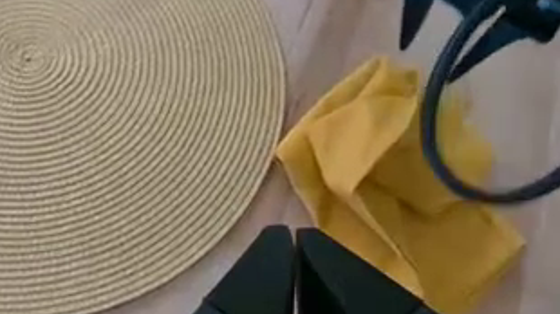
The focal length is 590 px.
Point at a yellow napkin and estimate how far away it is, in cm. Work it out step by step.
Location: (434, 239)
Edges: (330, 92), (469, 310)
Size in the image = √((469 - 330)² + (310 - 92)²) = 259 px
Real size ≈ 17.6 cm
Depth = focal length · real size / size in the image = 590 · 17.6 / 259 = 40.1 cm
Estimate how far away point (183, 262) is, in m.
0.374
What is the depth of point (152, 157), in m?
0.399
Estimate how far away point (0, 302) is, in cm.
34.6
